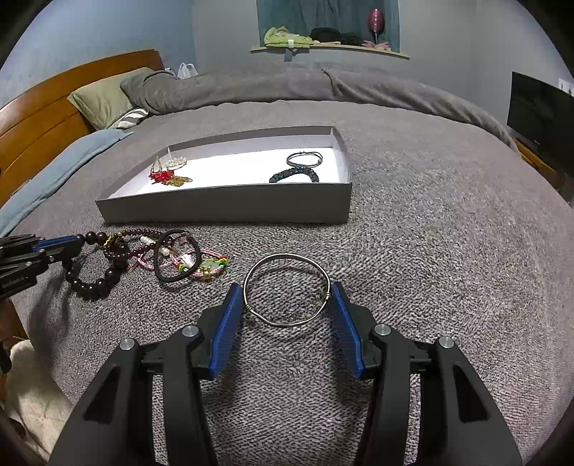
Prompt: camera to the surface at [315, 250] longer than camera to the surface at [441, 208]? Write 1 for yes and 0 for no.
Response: 0

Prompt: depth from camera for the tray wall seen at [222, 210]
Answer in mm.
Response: Its depth is about 179 mm.

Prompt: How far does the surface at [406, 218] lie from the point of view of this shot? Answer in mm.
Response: It's 170 mm away.

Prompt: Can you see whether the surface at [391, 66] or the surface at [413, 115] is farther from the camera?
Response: The surface at [391, 66] is further away.

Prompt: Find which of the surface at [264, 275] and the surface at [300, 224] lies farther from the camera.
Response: Probably the surface at [300, 224].

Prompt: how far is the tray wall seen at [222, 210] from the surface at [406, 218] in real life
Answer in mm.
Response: I'd say 157 mm.

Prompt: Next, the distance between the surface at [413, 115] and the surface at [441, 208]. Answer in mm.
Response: Estimated: 543 mm.

